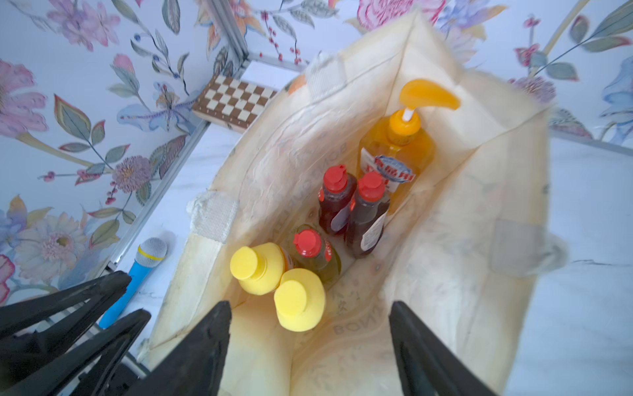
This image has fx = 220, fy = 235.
Q: How much reach is still needed along the approach axis to get level with the pump bottle located at [393, 150]? Measure in millimeters.
A: 204
Q: Quick one: lateral offset from the jaws to the olive-green bottle located at [316, 253]? Measure in millimeters. Use signs: + is right.
A: +6
Q: Does aligning the hand with the pump bottle located at [393, 150] involve moving right?
A: yes
Q: Vertically, in the tool's frame, how far is it from the tool tip's line to the pump bottle located at [393, 150]? Measure in millimeters. Use signs: + is down.
A: -6
